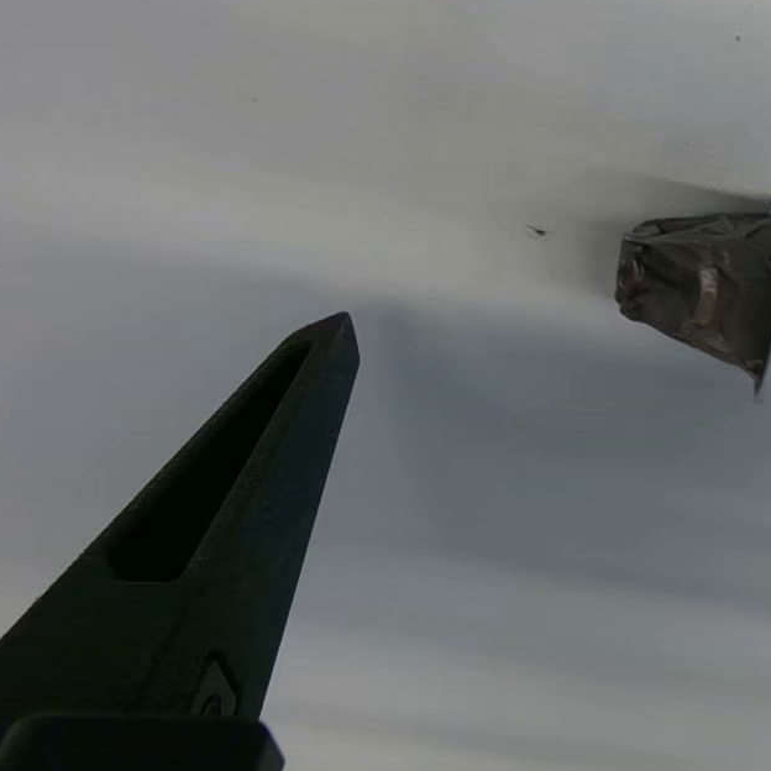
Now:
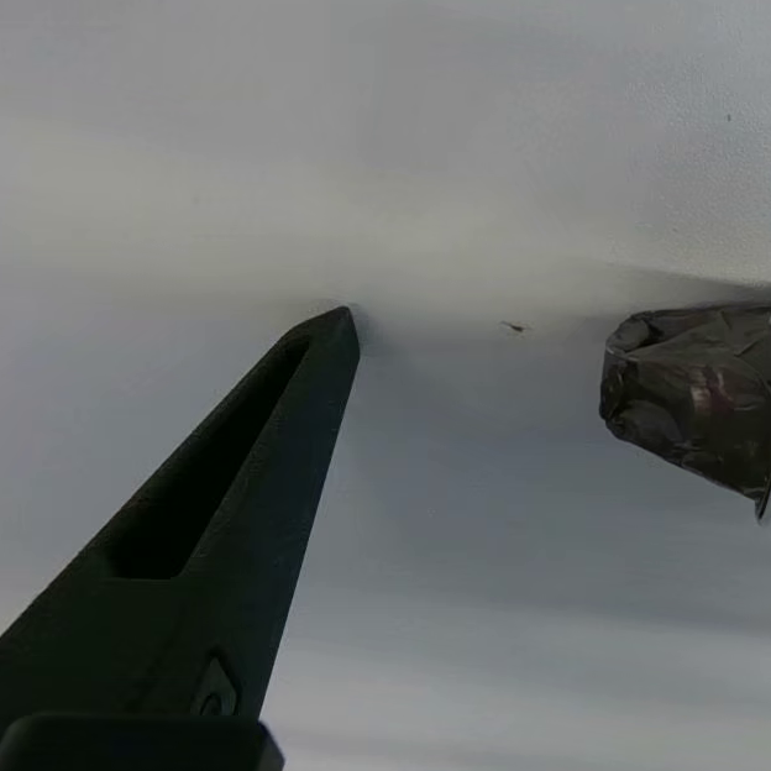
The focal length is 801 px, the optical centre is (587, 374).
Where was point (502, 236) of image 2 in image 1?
[530, 150]
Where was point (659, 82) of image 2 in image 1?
[675, 8]
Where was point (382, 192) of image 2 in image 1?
[424, 104]
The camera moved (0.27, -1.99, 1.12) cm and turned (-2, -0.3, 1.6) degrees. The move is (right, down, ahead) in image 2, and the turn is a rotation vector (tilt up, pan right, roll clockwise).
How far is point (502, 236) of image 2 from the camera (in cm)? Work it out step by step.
Match in image 1: (530, 150)
Lens distortion: small
Without the rotation = (530, 150) rotated by (2, 0.3, -1.6) degrees = (527, 121)
Parallax in y = 121 - 236 = -115 px
Pixels from centre = 121 - 374 = -253 px
Depth = (focal length × move down - pixels from centre × move ahead) / parallax = (801 × (-1.99) - (-253) × 1.12) / (-115) = (-1593.99 - (-283.36)) / (-115) = -1310.63 / (-115) = 11.4 cm
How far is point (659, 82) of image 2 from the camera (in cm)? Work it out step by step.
Match in image 1: (675, 8)
Lens distortion: small
Without the rotation = (675, 8) rotated by (2, 0.3, -1.6) degrees = (670, -29)
Parallax in y = -29 - 82 = -111 px
Pixels from centre = -29 - 374 = -403 px
Depth = (focal length × move down - pixels from centre × move ahead) / parallax = (801 × (-1.99) - (-403) × 1.12) / (-111) = (-1593.99 - (-451.36)) / (-111) = -1142.63 / (-111) = 10.3 cm
